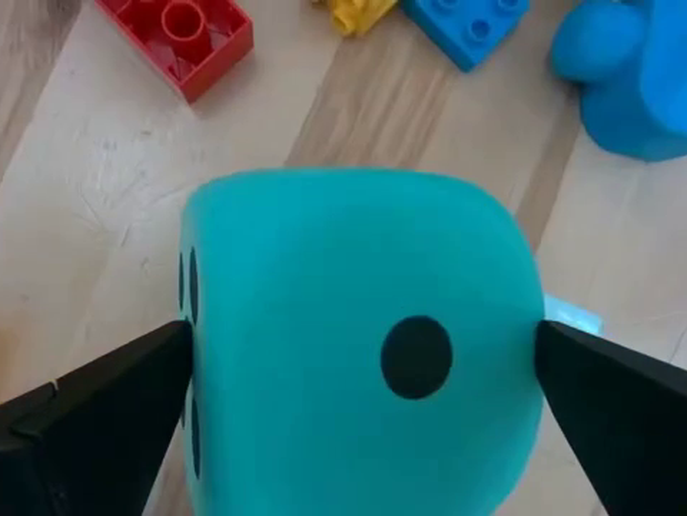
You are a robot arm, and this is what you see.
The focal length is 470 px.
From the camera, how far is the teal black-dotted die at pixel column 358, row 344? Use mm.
90 mm

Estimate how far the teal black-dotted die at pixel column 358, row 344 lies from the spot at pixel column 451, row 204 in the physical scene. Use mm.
36 mm

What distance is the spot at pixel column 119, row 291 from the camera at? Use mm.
163 mm

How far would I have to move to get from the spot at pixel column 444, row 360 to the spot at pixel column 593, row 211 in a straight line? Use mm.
124 mm

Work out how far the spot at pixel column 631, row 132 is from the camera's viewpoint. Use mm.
169 mm

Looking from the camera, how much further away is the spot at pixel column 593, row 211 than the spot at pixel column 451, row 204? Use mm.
86 mm

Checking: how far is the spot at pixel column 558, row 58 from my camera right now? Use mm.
172 mm

